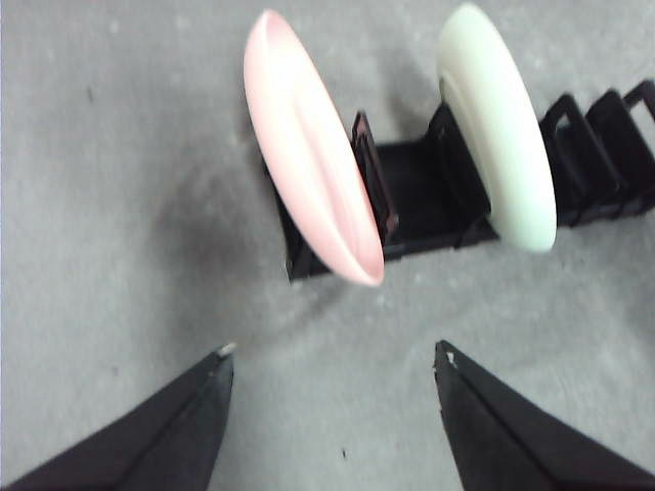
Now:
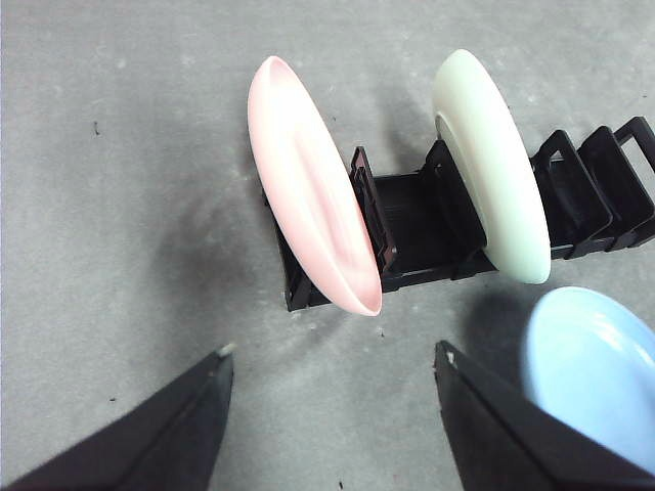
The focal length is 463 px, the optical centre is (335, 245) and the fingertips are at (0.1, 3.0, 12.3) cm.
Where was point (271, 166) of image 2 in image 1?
[269, 129]
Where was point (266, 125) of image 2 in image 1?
[263, 85]
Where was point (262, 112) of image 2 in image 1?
[259, 73]
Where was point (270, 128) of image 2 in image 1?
[268, 88]
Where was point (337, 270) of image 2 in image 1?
[338, 239]
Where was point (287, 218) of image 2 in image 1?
[286, 185]
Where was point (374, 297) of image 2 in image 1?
[376, 266]
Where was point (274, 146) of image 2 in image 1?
[272, 107]
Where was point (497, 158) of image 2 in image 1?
[504, 120]
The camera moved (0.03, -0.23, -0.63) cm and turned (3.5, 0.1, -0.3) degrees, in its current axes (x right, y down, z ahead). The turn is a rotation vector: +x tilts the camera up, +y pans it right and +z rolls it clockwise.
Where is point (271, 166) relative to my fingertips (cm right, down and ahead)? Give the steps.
Match in image 1: (269, 129)
Lens distortion: small
Corrected for the turn = (269, 129) rotated by (-3.5, -0.1, 0.3) degrees = (270, 158)
Disparity in y = 158 − 166 = -8 px, too small to triangulate
Depth by eye ≈ 26.8 cm
Right of the camera = (x − centre x) × depth / focal length = (271 − 335) × 26.8 / 463 = -3.7 cm
Down from the camera = (y − centre y) × depth / focal length = (166 − 245) × 26.8 / 463 = -4.6 cm
Offset = (right, down, depth) − fingertips = (-3.7, -4.6, 26.8) − (0.1, 3.0, 12.3) = (-3.8, -7.6, 14.5) cm
Between the fingers? no
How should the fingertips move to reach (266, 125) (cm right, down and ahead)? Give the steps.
Match in image 1: (263, 85)
Lens distortion: small
Corrected for the turn = (263, 85) rotated by (-3.5, -0.1, 0.3) degrees = (264, 116)
Disparity in y = 116 − 125 = -9 px, too small to triangulate
Depth by eye ≈ 27.5 cm
Right of the camera = (x − centre x) × depth / focal length = (266 − 335) × 27.5 / 463 = -4.1 cm
Down from the camera = (y − centre y) × depth / focal length = (125 − 245) × 27.5 / 463 = -7.1 cm
Offset = (right, down, depth) − fingertips = (-4.1, -7.1, 27.5) − (0.1, 3.0, 12.3) = (-4.2, -10.1, 15.2) cm
Between the fingers? no
